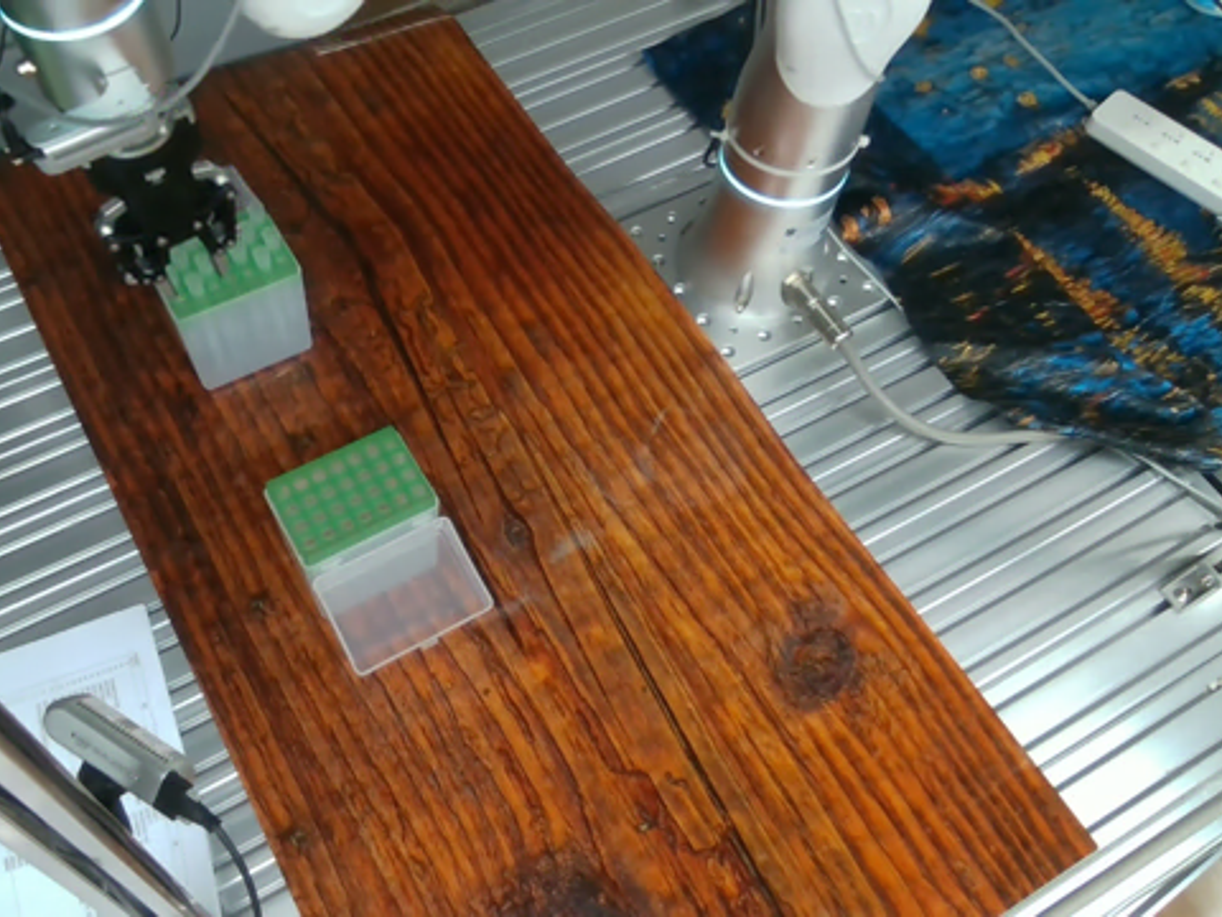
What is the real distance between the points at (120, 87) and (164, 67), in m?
0.038
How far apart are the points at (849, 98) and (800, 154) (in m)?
0.068
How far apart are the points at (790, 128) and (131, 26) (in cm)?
55.9
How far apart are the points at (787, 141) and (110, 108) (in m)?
0.573
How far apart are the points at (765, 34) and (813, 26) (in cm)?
7.6
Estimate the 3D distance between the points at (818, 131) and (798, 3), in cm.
14.2
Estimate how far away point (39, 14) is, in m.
0.736
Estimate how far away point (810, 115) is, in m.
1.011
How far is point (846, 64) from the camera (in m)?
0.959
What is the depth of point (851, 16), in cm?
91.5
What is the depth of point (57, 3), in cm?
72.7
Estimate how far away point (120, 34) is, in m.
0.770
